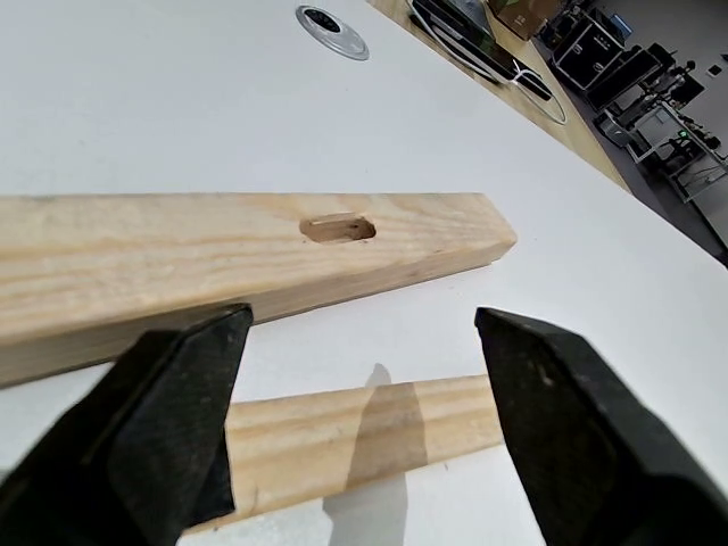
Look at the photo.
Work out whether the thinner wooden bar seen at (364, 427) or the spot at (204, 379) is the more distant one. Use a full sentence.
Of the thinner wooden bar seen at (364, 427) and the spot at (204, 379), the more distant from the viewpoint is the thinner wooden bar seen at (364, 427).

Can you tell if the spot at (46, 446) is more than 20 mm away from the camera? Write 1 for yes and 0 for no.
1

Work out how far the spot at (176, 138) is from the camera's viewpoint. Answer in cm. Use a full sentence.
From the viewpoint of this photo, the spot at (176, 138) is 13.0 cm away.

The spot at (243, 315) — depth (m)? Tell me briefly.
The depth of the spot at (243, 315) is 0.095 m.

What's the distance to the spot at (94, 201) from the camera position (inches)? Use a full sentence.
The spot at (94, 201) has a depth from the camera of 3.4 in.

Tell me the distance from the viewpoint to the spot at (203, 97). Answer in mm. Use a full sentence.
The spot at (203, 97) lies at roughly 148 mm from the camera.

